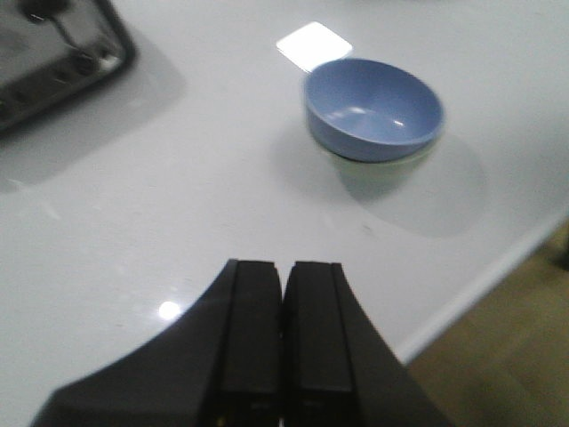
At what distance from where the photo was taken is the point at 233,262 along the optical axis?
111mm

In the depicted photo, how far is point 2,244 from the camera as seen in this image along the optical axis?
463 millimetres

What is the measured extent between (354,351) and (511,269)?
1.138ft

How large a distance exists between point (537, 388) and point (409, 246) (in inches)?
33.44

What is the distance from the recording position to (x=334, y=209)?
43.0cm

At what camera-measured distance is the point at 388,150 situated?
0.370m

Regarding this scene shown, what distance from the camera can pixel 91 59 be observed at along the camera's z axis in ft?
1.817

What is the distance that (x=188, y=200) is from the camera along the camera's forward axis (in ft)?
1.519

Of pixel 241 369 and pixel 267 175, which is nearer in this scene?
pixel 241 369

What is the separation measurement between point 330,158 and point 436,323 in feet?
0.549

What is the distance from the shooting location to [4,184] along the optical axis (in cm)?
51.6

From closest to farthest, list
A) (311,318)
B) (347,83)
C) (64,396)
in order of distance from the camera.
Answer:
(64,396), (311,318), (347,83)

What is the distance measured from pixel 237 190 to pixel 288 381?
0.390 m

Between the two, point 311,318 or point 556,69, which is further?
point 556,69

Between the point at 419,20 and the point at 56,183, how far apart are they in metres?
0.506

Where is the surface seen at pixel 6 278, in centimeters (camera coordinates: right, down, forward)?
(-27.6, 8.5, 43.6)

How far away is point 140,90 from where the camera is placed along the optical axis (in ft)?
1.926

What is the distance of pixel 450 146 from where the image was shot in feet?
1.503

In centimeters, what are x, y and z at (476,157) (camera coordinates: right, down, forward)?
(19.4, -3.7, 44.5)

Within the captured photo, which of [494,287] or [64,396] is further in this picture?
[494,287]

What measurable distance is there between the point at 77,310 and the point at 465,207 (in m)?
0.371

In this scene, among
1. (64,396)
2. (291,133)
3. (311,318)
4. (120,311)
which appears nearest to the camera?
(64,396)

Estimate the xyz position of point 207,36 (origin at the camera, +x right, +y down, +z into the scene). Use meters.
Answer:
(-0.114, -0.232, 0.646)
